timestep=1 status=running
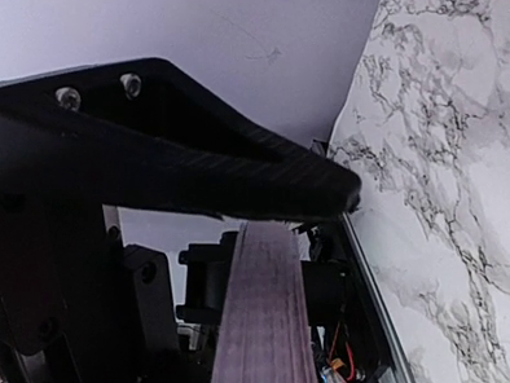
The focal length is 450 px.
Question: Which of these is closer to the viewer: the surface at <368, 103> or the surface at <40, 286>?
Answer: That would be the surface at <40, 286>.

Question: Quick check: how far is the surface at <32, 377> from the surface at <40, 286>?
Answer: Looks like 3.0 cm.

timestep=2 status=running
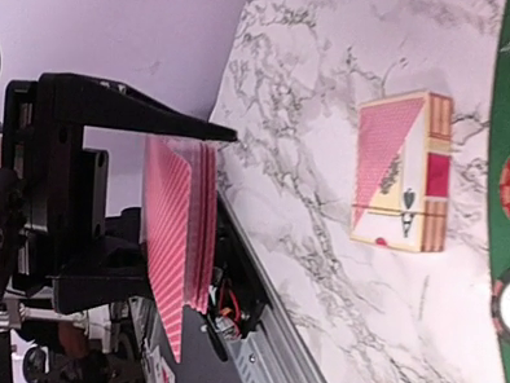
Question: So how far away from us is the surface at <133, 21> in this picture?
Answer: About 53.9 cm.

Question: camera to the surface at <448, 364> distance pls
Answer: Around 22.5 cm.

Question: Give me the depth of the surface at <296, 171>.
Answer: About 39.3 cm.

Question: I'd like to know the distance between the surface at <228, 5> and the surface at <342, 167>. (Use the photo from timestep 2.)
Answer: I get 34.6 cm.

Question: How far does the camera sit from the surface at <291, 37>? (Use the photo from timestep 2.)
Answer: Somewhere near 41.4 cm.

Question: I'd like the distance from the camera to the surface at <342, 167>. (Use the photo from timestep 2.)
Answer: Close to 33.4 cm.

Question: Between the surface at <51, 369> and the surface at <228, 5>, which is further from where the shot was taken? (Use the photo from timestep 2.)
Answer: The surface at <51, 369> is further.

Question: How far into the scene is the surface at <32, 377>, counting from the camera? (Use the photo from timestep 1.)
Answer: 11.2 cm from the camera.

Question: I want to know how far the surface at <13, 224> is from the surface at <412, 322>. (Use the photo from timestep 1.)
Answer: Straight line: 28.3 cm.

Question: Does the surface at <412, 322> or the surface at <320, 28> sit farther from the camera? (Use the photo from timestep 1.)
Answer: The surface at <320, 28> is more distant.

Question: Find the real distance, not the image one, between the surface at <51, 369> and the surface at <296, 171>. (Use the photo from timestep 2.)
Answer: Somewhere around 279.9 cm.

